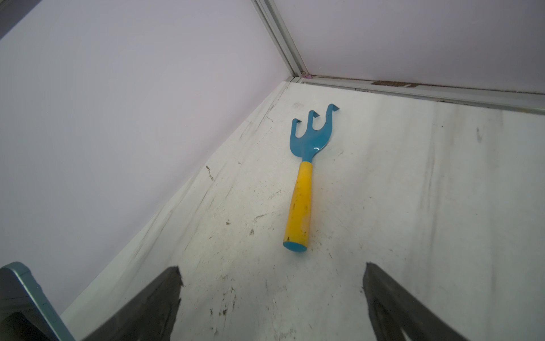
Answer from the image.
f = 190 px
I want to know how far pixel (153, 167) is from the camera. About 0.460m.
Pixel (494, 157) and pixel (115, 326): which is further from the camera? Pixel (494, 157).
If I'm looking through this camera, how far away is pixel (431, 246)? About 0.149m.
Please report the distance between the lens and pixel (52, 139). About 0.363m.
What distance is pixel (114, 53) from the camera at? About 0.357m.
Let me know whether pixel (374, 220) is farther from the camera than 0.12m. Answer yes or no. Yes.
